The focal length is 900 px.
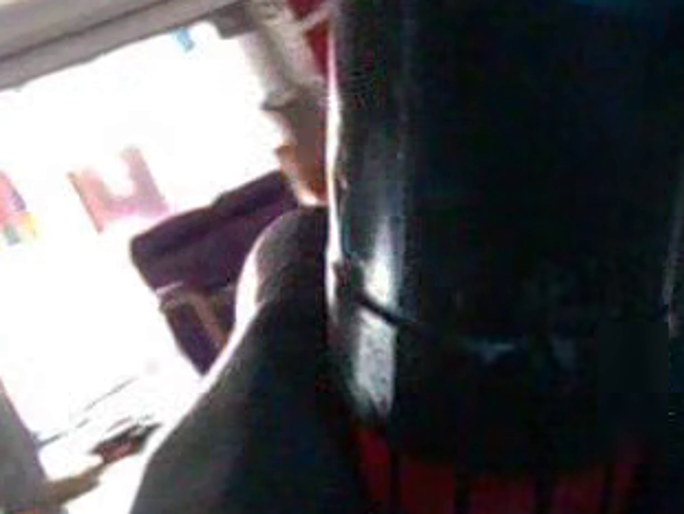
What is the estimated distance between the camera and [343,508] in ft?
0.199

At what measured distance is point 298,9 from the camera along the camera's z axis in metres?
0.528

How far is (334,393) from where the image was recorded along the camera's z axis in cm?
6.5

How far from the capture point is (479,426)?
2.21 inches

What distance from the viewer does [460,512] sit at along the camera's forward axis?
5.9 cm

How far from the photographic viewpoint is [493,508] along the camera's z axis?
0.058m

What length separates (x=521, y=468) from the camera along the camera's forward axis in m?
0.057
